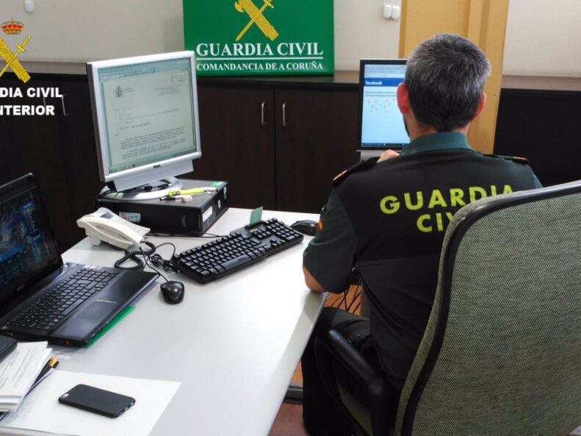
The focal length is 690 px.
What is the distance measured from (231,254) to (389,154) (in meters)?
0.51

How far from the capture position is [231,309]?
66.2 inches

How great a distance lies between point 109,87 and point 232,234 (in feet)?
1.91

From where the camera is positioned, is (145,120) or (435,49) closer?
(435,49)

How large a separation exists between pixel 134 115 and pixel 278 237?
610mm

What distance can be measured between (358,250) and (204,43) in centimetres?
201

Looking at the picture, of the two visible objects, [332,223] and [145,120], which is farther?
[145,120]

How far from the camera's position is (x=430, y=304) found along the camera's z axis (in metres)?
1.41

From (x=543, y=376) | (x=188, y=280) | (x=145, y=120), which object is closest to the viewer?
(x=543, y=376)

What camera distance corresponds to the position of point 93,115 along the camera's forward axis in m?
2.08

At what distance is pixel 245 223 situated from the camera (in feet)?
7.38

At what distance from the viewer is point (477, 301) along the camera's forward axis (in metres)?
1.22

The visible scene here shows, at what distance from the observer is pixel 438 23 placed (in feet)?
7.44

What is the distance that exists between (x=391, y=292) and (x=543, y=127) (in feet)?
6.44

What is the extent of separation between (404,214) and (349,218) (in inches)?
5.1

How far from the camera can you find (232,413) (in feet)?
4.23

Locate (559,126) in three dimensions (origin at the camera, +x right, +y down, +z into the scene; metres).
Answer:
(1.20, -0.41, 3.10)

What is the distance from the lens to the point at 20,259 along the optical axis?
5.44 feet

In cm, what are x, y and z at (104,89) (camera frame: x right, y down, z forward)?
(-56, -39, 208)

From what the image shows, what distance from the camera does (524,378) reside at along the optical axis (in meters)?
1.33

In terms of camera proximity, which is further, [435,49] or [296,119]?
[296,119]

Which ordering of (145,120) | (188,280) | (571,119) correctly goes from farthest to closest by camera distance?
(571,119), (145,120), (188,280)

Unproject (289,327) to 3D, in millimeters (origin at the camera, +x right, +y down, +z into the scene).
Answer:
(-2, 254, 1596)
